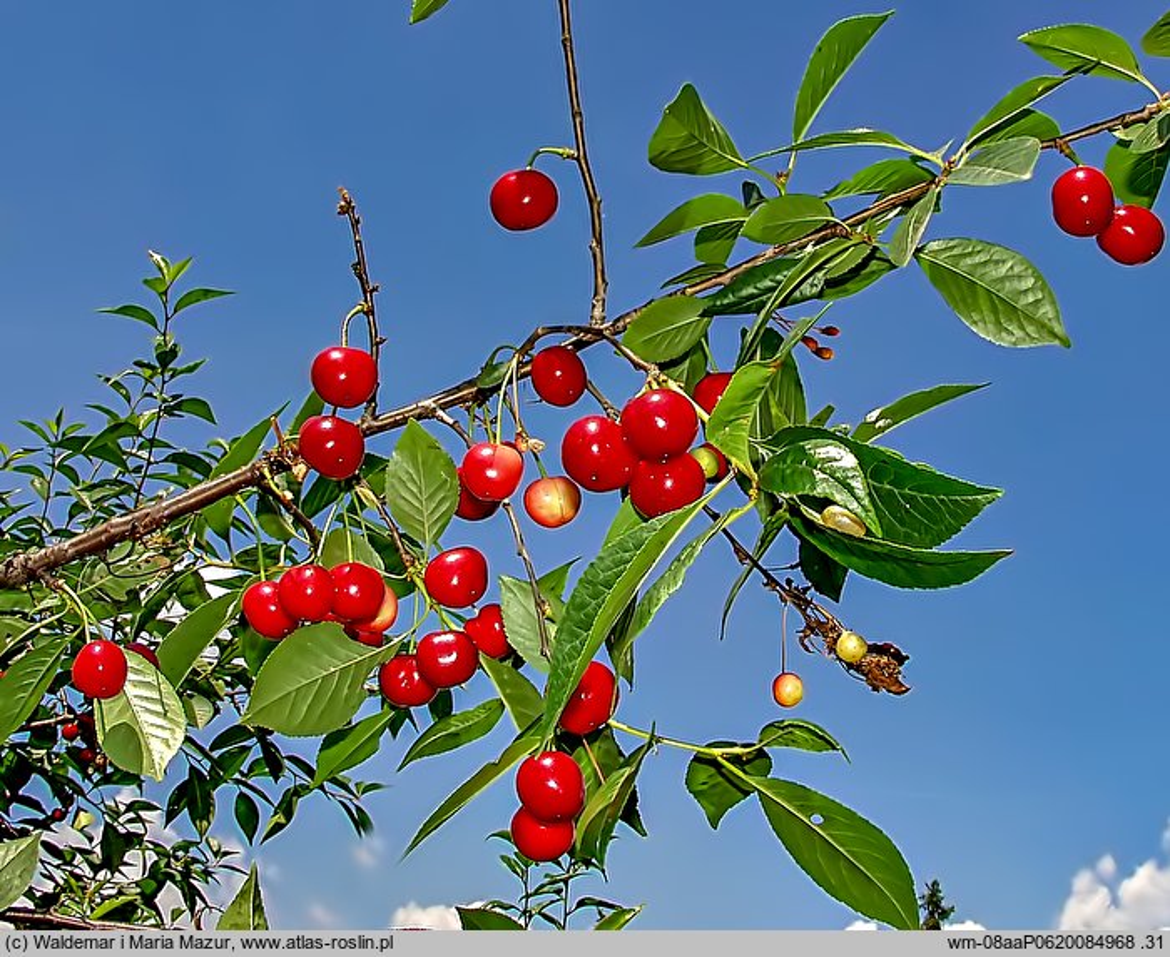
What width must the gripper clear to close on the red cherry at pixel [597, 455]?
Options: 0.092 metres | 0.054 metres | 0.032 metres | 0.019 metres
0.019 metres

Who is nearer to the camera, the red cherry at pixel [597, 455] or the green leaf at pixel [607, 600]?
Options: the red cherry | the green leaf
the green leaf

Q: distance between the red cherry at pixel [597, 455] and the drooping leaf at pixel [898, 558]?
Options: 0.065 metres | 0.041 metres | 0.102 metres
0.102 metres

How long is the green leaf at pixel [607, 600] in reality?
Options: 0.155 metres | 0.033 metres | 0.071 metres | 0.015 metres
0.071 metres

